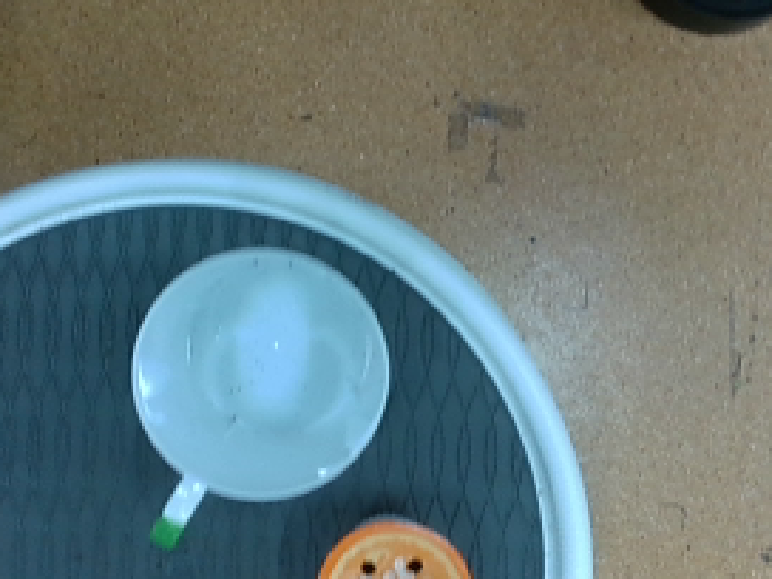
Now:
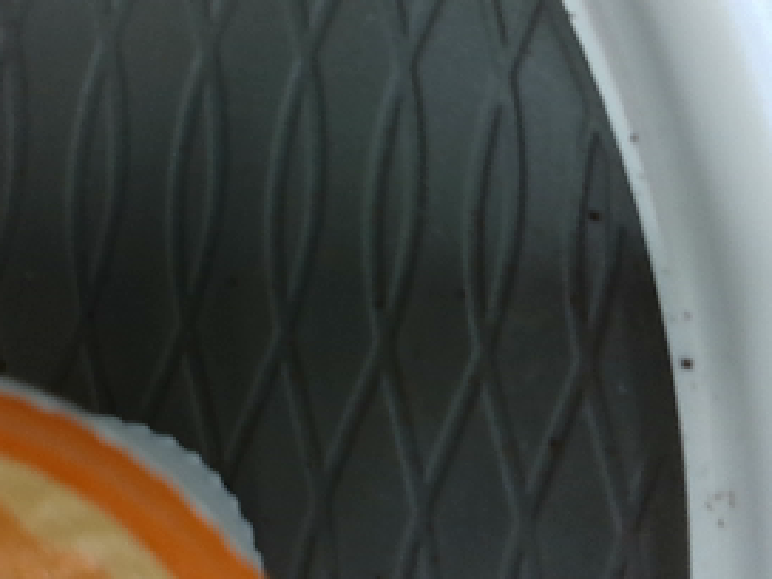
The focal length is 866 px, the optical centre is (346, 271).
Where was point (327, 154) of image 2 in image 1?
[442, 443]
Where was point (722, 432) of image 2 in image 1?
[548, 514]
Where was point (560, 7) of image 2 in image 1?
[502, 402]
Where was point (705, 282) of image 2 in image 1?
[542, 477]
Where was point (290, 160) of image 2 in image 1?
[432, 445]
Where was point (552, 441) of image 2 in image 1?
[506, 518]
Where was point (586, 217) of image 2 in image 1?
[512, 457]
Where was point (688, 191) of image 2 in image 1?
[536, 454]
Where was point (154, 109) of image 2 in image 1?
[395, 434]
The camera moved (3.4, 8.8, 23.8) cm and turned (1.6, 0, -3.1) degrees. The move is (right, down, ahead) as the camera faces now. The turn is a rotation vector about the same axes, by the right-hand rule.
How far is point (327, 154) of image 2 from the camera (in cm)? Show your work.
Match in image 1: (442, 443)
Lens distortion: small
Corrected for the turn = (442, 443) rotated by (-1.6, 0, 3.1) degrees = (432, 473)
Parallax in y = 473 − 154 = 319 px
Pixels from centre = 473 − 271 = 202 px
Depth = (focal length × move down − pixels from centre × move ahead) ÷ parallax = (866 × 8.8 − 202 × 23.8) ÷ 319 = (7620.8 − 4807.6) ÷ 319 = 2813.2 ÷ 319 = 8.8 cm
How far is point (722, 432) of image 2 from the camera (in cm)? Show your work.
Match in image 1: (548, 514)
Lens distortion: small
Corrected for the turn = (548, 514) rotated by (-1.6, 0, 3.1) degrees = (536, 551)
Parallax in x = 536 − 722 = -186 px
Pixels from centre = 536 − 346 = 190 px
Depth = (focal length × move right − pixels from centre × move ahead) ÷ parallax = (866 × 3.4 − 190 × 23.8) ÷ (-186) = (2944.4 − 4522) ÷ (-186) = -1577.6 ÷ (-186) = 8.5 cm
